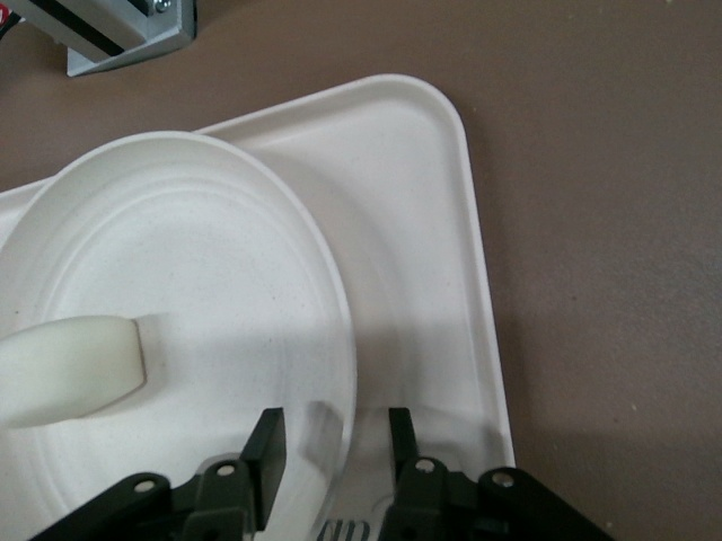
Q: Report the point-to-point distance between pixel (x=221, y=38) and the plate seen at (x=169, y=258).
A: 11.5 cm.
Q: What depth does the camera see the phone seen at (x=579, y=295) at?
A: Can't see any phone.
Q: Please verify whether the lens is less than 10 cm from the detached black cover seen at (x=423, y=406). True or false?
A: Not found.
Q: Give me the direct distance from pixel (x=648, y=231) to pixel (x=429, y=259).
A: 7.4 cm.
